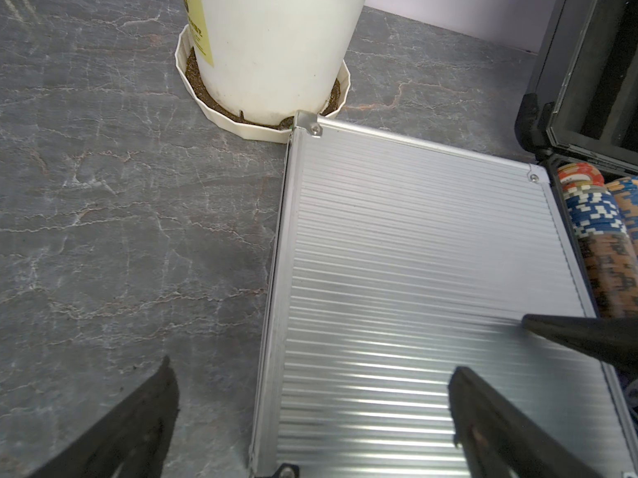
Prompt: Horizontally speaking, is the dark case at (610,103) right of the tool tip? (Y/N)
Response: Y

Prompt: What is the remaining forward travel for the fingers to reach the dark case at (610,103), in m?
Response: 0.225 m

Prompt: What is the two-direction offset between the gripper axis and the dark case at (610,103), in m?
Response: 0.292 m to the right / 0.068 m up

